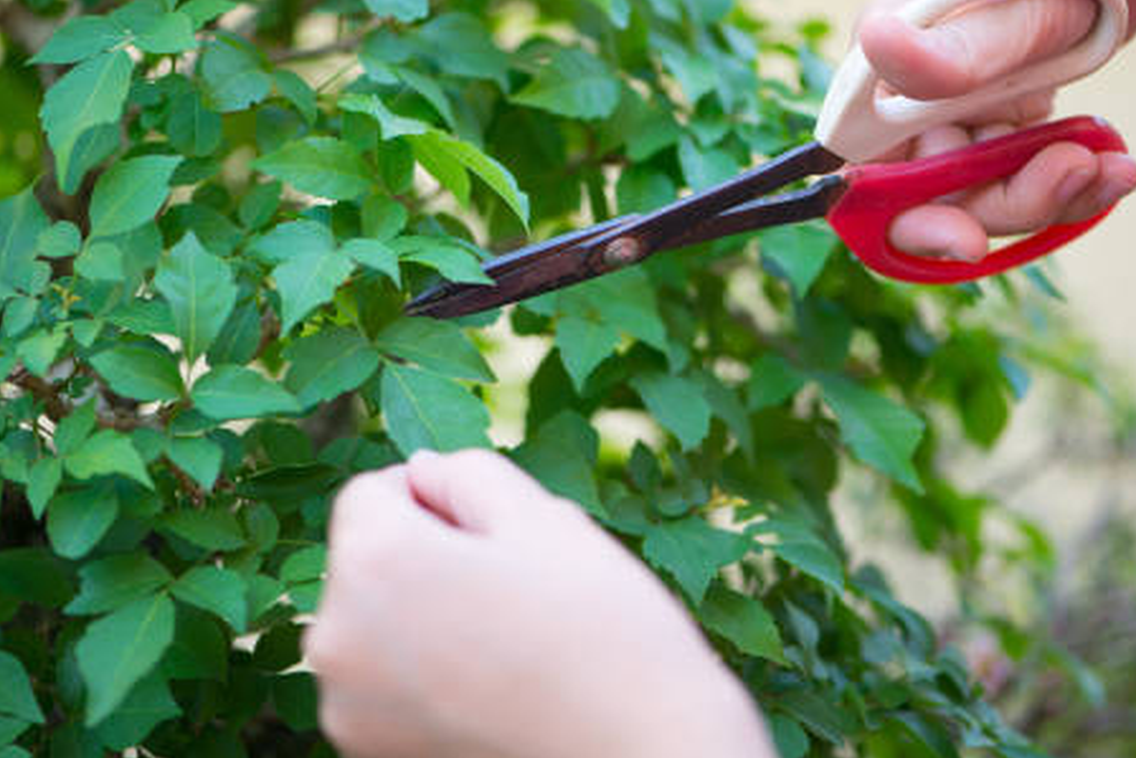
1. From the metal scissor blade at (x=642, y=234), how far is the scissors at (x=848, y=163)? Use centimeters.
distance from the metal scissor blade at (x=642, y=234) to the scissors at (x=848, y=163) is roughly 5.7 centimeters
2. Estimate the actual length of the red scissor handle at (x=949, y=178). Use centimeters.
The overall length of the red scissor handle at (x=949, y=178) works out to 7.4 centimeters.
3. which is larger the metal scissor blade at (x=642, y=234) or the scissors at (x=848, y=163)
Looking at the metal scissor blade at (x=642, y=234) and the scissors at (x=848, y=163), the one that is larger in reality is the scissors.
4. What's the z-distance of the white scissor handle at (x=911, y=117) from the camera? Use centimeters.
From the viewpoint of this photo, the white scissor handle at (x=911, y=117) is 43.0 centimeters away.
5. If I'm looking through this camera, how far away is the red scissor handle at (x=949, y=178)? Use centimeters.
From the viewpoint of this photo, the red scissor handle at (x=949, y=178) is 44.6 centimeters away.
